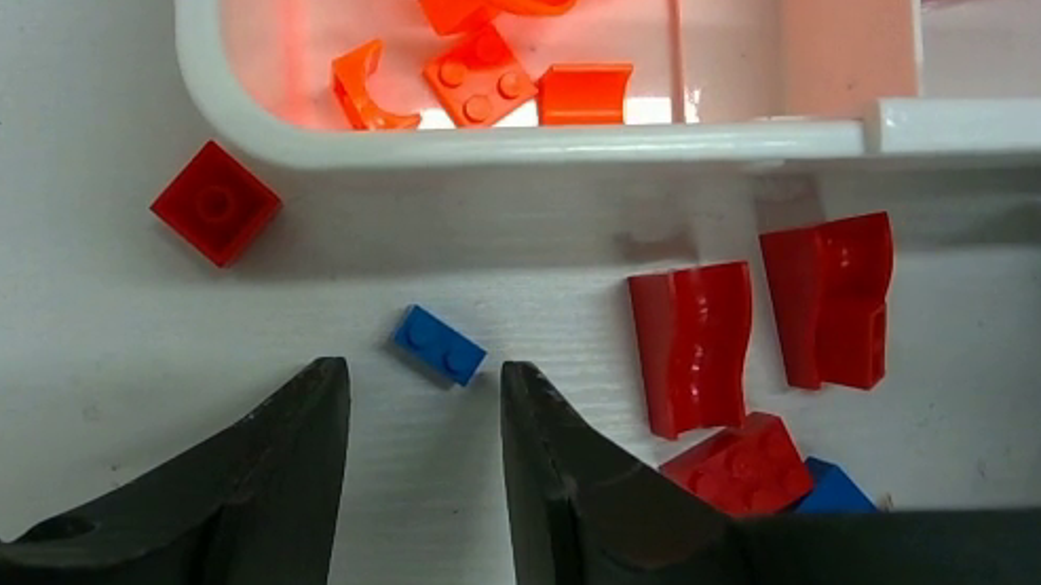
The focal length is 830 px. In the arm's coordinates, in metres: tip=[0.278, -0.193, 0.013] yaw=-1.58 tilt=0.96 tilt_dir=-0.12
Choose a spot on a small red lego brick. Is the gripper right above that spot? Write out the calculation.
Small red lego brick: at (216, 203)
Going straight down, the gripper lands at: (432, 377)
Offset right in the image ≈ -0.038 m
Offset up in the image ≈ 0.032 m
Image right, in the arm's axes = (cos(yaw), sin(yaw)) = (cos(-1.58), sin(-1.58)) = (-0.009, -1.000)
Image up, in the arm's axes = (-sin(yaw), cos(yaw)) = (1.000, -0.009)
Move = offset right × image right + offset up × image up = -0.038 × (-0.009, -1.000) + 0.032 × (1.000, -0.009) = (0.032, 0.038) m
Goal = tip + move = (0.278, -0.193) + (0.032, 0.038) = (0.310, -0.155) m
Length of the move = √(0.032² + 0.038²) = 0.050 m
Lined up (within 0.02 m)? 0.050 ≥ 0.02, so no
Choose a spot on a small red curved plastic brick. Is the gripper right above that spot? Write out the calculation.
Small red curved plastic brick: at (695, 313)
Going straight down, the gripper lands at: (432, 377)
Offset right in the image ≈ 0.048 m
Offset up in the image ≈ 0.011 m
Image right, in the arm's axes = (cos(yaw), sin(yaw)) = (cos(-1.58), sin(-1.58)) = (-0.009, -1.000)
Image up, in the arm's axes = (-sin(yaw), cos(yaw)) = (1.000, -0.009)
Move = offset right × image right + offset up × image up = 0.048 × (-0.009, -1.000) + 0.011 × (1.000, -0.009) = (0.011, -0.048) m
Goal = tip + move = (0.278, -0.193) + (0.011, -0.048) = (0.289, -0.241) m
Length of the move = √(0.011² + (-0.048)²) = 0.049 m
Lined up (within 0.02 m)? 0.049 ≥ 0.02, so no
